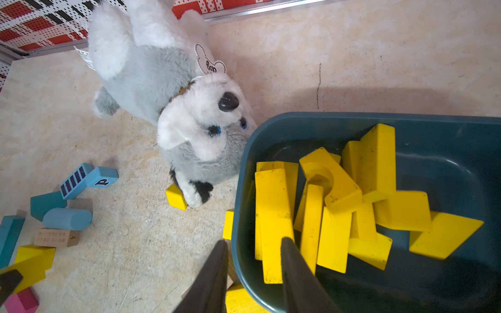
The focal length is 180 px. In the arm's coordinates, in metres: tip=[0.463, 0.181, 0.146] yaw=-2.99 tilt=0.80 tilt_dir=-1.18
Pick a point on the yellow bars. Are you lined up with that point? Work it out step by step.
Yellow bars: at (273, 216)
Where the gripper would land if it went straight down: (271, 238)
Error right in the picture ≈ 0.004 m
Error up in the picture ≈ 0.017 m
Picture right, in the arm's axes = (cos(yaw), sin(yaw)) = (cos(-2.99), sin(-2.99)) = (-0.989, -0.151)
Picture up, in the arm's axes = (-sin(yaw), cos(yaw)) = (0.151, -0.989)
Move = error right × picture right + error up × picture up = 0.004 × (-0.989, -0.151) + 0.017 × (0.151, -0.989) = (-0.001, -0.017) m
Target = tip + move = (0.463, 0.181) + (-0.001, -0.017) = (0.462, 0.164) m
Distance to move = √((-0.001)² + (-0.017)²) = 0.017 m
Lined up (within 0.02 m)? 0.017 < 0.02, so yes
